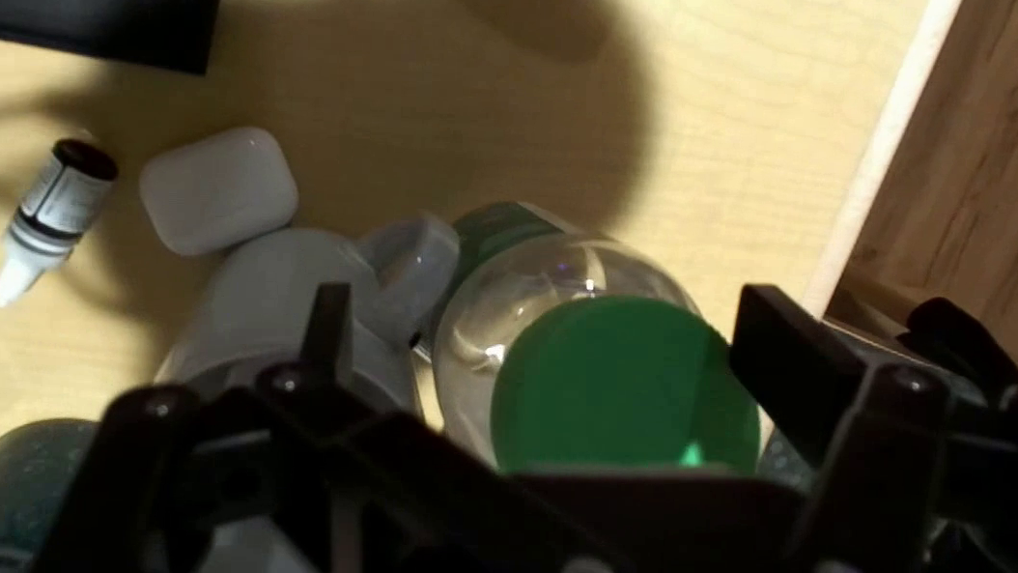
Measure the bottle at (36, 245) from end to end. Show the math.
Real size ≈ 7.6 cm
Edges: (0, 306), (95, 147)
Size in the image = √((95 - 0)² + (306 - 147)²) = 185 px
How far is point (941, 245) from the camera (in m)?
1.306
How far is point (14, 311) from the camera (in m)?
0.302
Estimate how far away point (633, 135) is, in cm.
30.8
